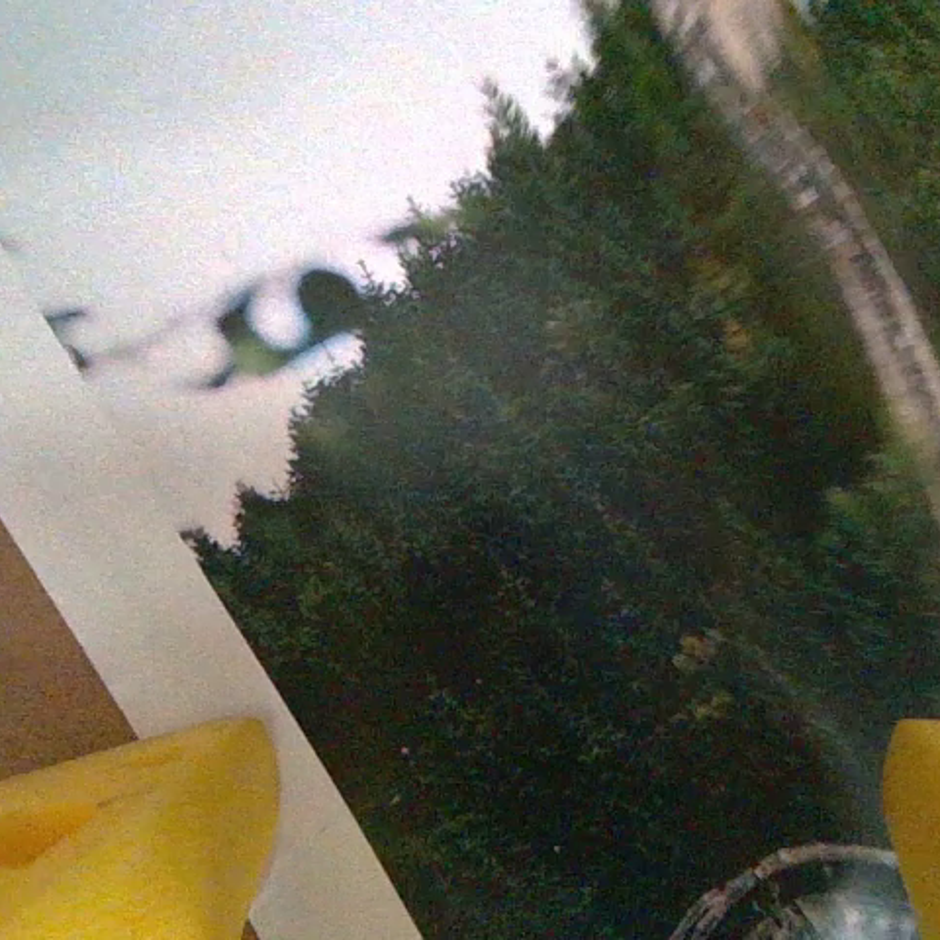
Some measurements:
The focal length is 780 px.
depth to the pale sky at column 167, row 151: 10 cm.
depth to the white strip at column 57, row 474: 9 cm.
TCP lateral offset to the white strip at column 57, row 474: Left 6 cm.
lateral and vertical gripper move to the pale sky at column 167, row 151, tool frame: Left 5 cm, up 7 cm.
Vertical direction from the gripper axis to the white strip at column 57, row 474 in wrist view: Up.
